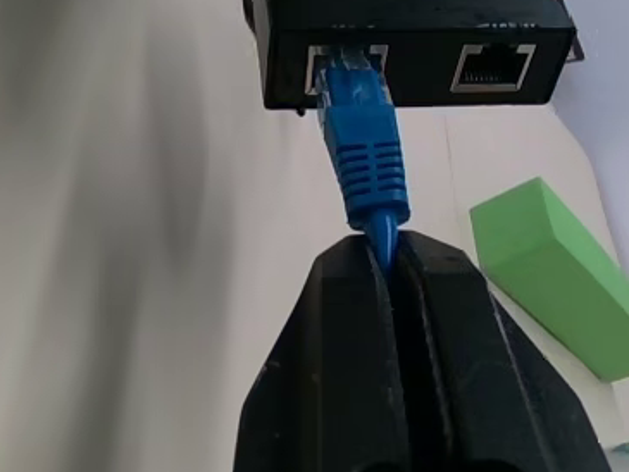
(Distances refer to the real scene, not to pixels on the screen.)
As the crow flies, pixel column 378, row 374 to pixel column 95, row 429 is four inches.
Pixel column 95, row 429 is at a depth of six inches.
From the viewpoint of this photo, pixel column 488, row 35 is five inches away.
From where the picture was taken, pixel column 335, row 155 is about four inches away.
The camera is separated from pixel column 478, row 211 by sixteen inches.
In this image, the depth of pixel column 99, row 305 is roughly seven inches.
